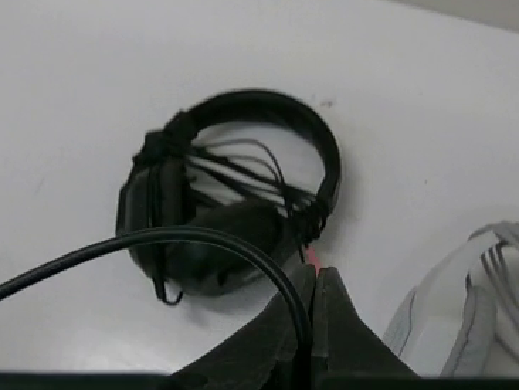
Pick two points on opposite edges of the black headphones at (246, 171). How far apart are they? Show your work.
Actual span ~ 16.1 cm
Endpoints: (139, 153), (338, 188)
Apparent span = sqrt((338 - 139)**2 + (188 - 153)**2) = 202 px
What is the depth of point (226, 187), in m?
0.442
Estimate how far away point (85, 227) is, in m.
0.465
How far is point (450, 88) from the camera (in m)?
0.514
